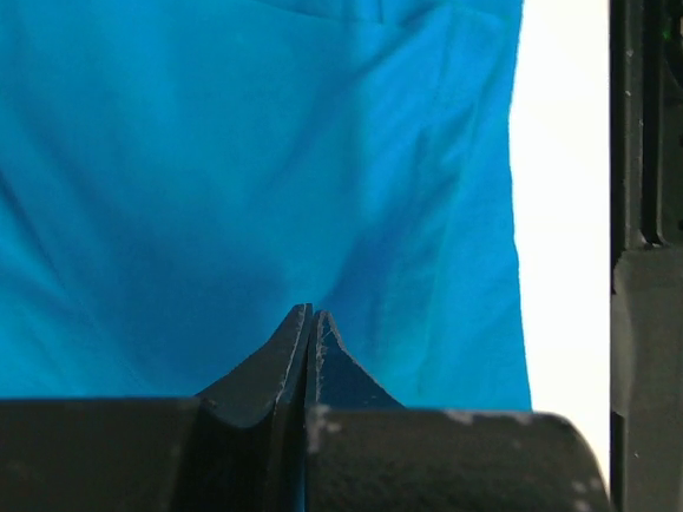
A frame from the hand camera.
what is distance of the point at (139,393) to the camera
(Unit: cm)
17.1
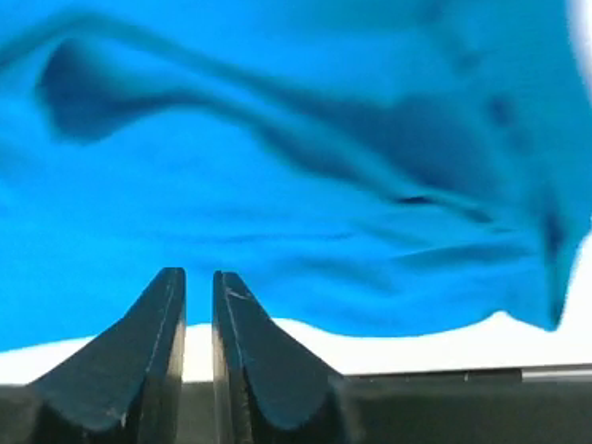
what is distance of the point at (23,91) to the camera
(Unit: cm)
20.0
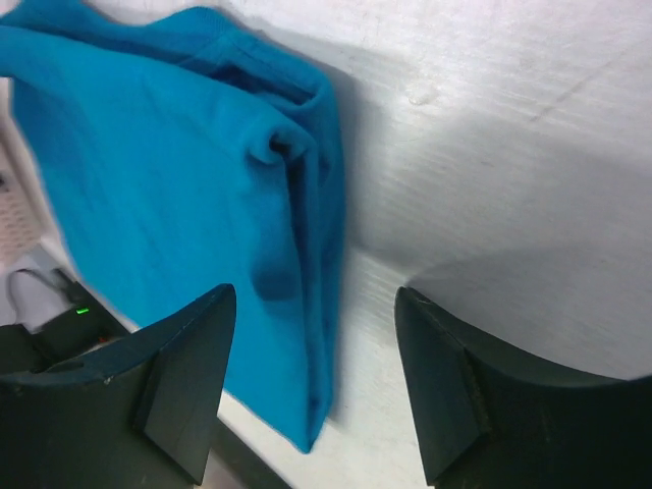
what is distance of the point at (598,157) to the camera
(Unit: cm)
8.7
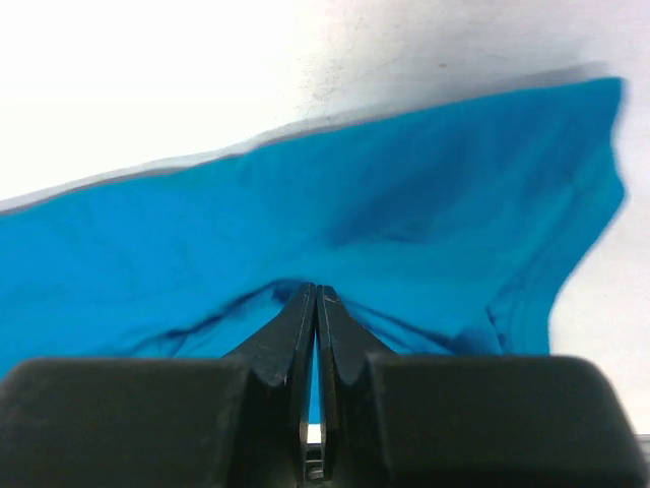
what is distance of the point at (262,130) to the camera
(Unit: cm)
15.7
